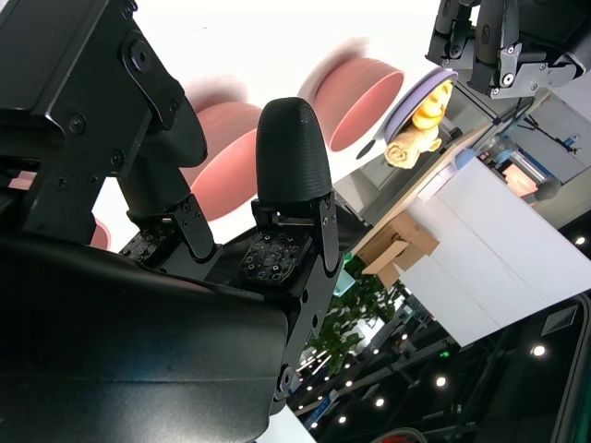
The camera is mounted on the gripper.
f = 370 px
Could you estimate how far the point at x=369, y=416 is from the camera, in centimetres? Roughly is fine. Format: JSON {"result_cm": 403}
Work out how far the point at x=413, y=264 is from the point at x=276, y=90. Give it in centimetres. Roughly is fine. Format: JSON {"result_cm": 196}
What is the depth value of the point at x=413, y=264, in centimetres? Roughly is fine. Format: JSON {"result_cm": 216}
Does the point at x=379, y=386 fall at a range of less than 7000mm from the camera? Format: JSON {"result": true}
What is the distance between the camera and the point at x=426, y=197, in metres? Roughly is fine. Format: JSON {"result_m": 2.21}
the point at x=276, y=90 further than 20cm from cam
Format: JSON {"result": true}
